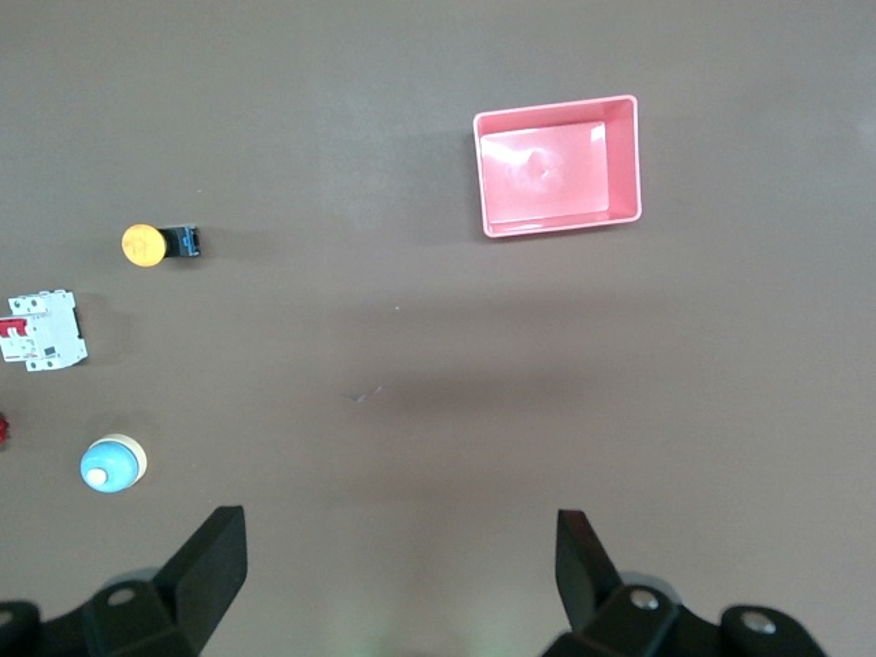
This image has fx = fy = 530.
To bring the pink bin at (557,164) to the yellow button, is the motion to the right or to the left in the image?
Left
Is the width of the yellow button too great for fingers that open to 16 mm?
Yes
